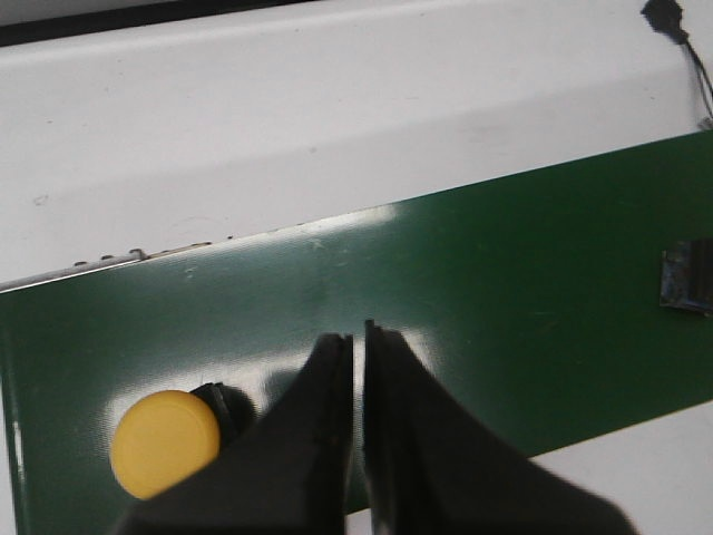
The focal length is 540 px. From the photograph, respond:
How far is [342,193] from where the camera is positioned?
369mm

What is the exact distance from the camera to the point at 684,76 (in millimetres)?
411

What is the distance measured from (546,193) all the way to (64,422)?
0.891ft

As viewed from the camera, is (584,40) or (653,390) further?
(584,40)

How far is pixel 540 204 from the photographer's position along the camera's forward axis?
0.304 m

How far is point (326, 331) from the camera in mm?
280

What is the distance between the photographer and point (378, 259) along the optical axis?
0.291 m

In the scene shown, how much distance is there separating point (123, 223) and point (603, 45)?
0.366m

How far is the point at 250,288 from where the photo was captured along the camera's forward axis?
282mm

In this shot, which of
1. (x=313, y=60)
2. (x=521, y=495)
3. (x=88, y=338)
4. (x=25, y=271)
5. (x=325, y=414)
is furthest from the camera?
(x=313, y=60)

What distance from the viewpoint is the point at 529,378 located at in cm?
28.1

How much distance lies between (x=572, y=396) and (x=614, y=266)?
7.4 centimetres

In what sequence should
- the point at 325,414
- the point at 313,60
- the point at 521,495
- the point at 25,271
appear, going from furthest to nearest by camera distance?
1. the point at 313,60
2. the point at 25,271
3. the point at 325,414
4. the point at 521,495

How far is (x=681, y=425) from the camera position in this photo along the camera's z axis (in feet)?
1.141

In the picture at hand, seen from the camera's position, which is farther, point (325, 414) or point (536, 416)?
point (536, 416)

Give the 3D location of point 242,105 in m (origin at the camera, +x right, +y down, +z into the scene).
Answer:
(-0.080, -0.095, 0.381)

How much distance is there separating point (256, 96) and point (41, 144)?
0.144 meters

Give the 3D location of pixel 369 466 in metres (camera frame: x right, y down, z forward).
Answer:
(0.002, 0.044, 0.108)

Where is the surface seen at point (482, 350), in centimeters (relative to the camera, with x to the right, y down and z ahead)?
(6.5, 5.6, 28.3)

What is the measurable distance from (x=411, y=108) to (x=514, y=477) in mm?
348

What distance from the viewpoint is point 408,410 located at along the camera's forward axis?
8.2cm

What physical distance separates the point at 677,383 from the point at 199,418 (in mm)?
239

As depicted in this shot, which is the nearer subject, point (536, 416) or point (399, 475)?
point (399, 475)
